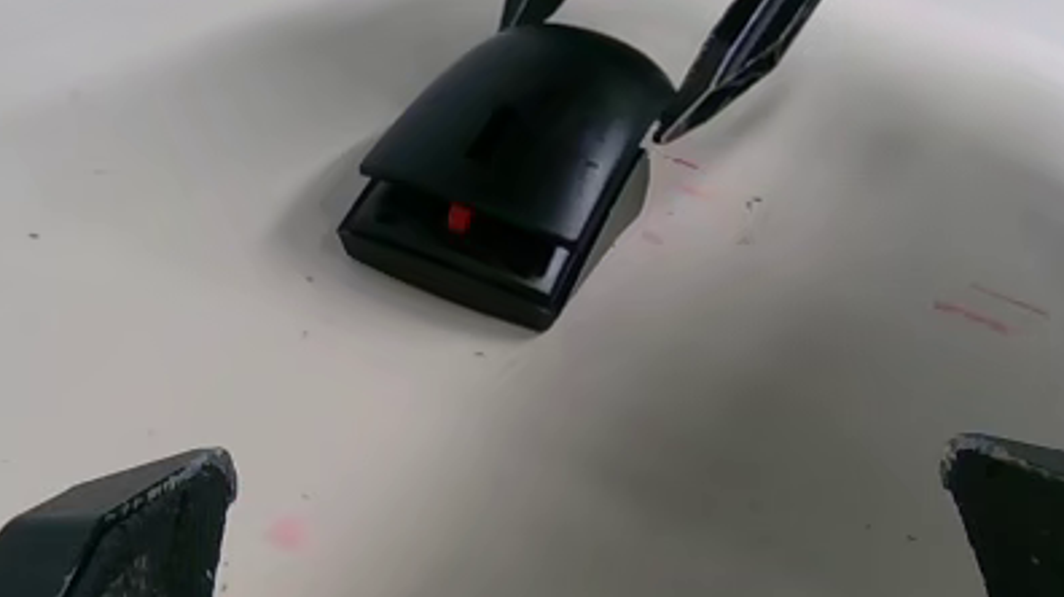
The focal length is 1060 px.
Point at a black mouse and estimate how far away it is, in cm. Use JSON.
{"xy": [501, 173], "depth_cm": 25.4}
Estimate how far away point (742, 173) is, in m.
0.340
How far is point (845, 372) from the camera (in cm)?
26.5
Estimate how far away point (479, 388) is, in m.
0.231
